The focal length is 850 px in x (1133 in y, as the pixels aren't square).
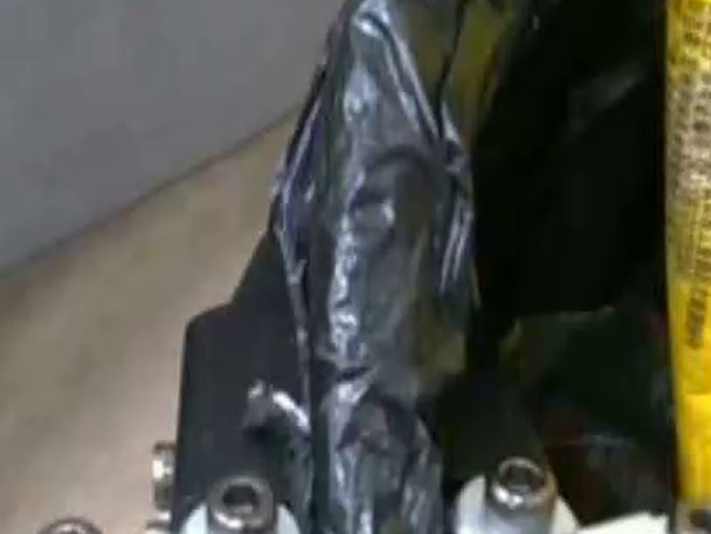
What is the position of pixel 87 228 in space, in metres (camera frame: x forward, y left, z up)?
(0.416, 0.136, 0.015)

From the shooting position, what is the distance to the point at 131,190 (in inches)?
16.80

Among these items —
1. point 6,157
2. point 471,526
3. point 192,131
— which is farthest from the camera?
point 192,131

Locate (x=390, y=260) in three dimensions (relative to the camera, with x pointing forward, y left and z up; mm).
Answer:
(108, -4, 1)

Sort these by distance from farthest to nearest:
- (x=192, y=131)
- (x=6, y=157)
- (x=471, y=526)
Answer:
(x=192, y=131) → (x=6, y=157) → (x=471, y=526)

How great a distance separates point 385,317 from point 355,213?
0.036ft

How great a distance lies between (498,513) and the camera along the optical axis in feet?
0.334

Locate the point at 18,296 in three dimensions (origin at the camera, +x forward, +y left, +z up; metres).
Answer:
(0.398, 0.167, -0.011)

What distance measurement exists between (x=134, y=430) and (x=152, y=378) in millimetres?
28

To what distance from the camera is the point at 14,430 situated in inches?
14.41

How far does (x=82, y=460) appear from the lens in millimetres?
362

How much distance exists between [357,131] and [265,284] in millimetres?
25

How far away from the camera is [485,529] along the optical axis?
0.103 meters

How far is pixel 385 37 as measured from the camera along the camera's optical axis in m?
0.116

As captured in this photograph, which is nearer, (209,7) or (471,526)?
(471,526)

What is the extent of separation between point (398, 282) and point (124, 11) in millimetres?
282

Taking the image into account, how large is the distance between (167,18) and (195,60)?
37 mm

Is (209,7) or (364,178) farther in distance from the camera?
(209,7)

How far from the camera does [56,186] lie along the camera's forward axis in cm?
38.2

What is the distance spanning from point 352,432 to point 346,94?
3.5 cm

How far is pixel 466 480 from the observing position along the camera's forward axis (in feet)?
0.360

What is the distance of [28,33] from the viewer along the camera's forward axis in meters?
0.328
